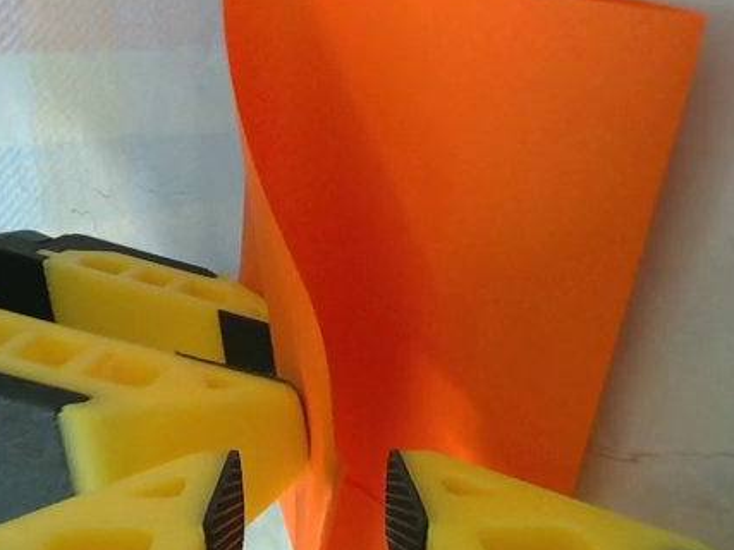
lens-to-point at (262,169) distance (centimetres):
12
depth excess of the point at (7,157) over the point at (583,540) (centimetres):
31
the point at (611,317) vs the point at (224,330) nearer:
point at (611,317)
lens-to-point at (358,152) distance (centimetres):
11
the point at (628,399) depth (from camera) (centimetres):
9
